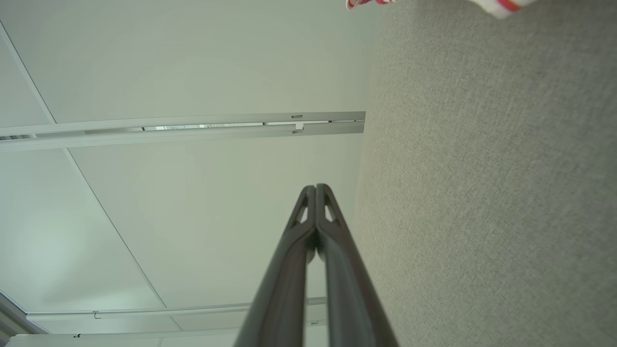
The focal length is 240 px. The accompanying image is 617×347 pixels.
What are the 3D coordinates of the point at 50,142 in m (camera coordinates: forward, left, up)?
(0.679, 0.775, 0.088)

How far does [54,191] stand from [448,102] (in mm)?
1129

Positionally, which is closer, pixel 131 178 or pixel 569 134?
pixel 569 134

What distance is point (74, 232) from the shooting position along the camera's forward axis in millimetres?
845

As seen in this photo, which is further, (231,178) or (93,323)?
(93,323)

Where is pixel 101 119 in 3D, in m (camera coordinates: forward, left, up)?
(0.695, 0.623, 0.158)

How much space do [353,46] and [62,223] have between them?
116.1 cm

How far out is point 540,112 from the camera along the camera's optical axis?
119 mm

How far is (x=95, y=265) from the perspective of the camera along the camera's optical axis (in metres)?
0.928

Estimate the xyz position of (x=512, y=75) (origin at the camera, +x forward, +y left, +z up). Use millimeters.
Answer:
(132, -116, 55)

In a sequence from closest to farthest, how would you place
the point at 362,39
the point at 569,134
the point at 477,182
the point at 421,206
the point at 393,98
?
1. the point at 569,134
2. the point at 477,182
3. the point at 421,206
4. the point at 393,98
5. the point at 362,39

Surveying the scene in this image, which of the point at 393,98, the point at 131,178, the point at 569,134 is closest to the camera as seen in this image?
the point at 569,134

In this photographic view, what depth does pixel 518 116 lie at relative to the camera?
130 millimetres

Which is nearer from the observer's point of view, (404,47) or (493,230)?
(493,230)

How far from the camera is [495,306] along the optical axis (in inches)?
6.01

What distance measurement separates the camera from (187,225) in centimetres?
88.6

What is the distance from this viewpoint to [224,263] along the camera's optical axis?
1.001 metres

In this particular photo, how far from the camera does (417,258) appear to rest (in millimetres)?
245

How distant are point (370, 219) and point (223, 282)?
0.925 m

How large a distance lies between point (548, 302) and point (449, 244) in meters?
0.075

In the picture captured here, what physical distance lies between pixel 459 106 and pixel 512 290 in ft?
0.415

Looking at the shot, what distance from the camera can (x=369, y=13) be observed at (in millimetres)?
619

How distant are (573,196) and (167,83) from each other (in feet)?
2.647
